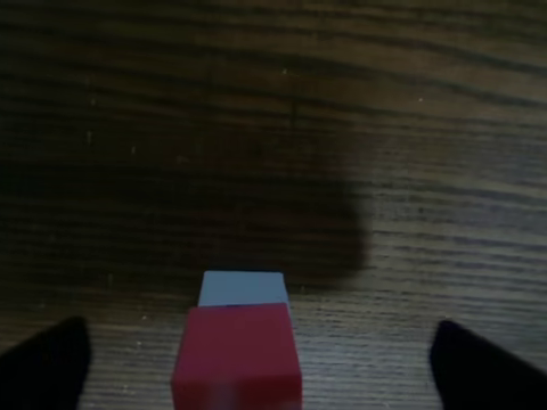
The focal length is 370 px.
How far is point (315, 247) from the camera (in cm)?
12.1
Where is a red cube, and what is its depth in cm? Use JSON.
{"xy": [236, 362], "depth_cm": 7.7}
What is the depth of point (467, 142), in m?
0.114
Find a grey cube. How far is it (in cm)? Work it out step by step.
Pixel: (243, 288)
Edge pixels: (201, 288), (284, 285)
Span in pixels = sqrt((284 - 201)^2 + (288 - 285)^2) = 83 px
Physical span: about 2.6 cm
Distance from the camera = focal length * physical span / span in pixels = 370 * 2.6 / 83 = 11.6 cm
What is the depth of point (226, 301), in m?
0.103
